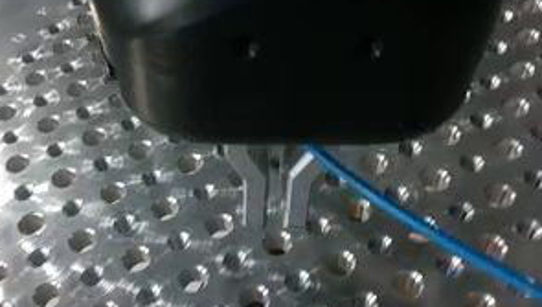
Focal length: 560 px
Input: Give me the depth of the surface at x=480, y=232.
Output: 0.175 metres
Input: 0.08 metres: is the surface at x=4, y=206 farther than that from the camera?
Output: Yes
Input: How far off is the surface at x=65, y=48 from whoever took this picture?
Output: 0.239 metres
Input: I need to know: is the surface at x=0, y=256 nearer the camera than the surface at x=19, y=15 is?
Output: Yes
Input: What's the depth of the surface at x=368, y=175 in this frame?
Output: 0.191 metres
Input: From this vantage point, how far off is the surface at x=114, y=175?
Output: 0.195 metres
